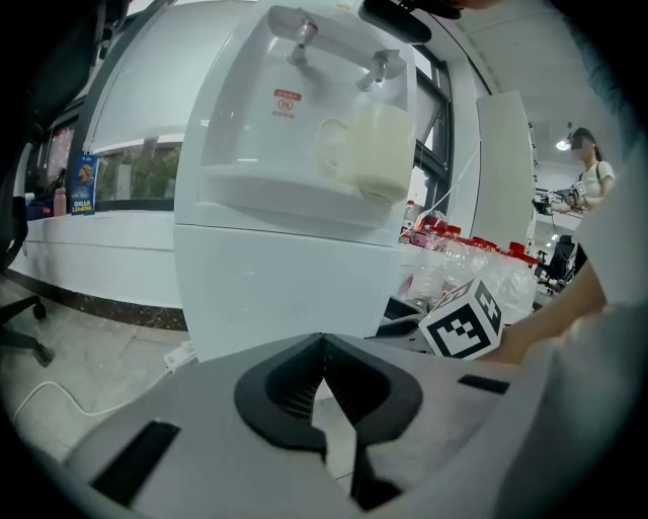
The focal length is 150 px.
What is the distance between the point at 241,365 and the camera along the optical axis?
0.209 ft

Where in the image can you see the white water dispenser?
[295,102]

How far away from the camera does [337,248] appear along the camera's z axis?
18.9cm

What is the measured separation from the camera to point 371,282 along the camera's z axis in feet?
0.720

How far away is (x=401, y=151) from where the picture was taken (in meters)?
0.122

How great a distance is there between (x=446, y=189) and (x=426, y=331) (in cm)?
146.9

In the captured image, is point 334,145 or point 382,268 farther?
point 382,268

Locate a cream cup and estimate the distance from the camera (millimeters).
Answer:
(377,152), 122 millimeters

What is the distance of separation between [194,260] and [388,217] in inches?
9.62

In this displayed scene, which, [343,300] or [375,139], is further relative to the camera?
[343,300]

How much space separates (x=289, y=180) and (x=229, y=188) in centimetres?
5.6

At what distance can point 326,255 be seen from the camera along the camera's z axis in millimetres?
187

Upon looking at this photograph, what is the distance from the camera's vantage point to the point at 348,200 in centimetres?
14.5

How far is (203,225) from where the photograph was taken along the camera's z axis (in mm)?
131

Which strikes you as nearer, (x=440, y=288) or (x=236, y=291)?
(x=236, y=291)

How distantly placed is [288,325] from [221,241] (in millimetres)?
133

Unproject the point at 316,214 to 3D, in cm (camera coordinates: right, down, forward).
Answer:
(-0.6, -4.6, 15.4)

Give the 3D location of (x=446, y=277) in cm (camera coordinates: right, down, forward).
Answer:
(54.3, 8.0, 56.7)

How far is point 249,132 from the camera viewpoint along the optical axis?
0.139 meters
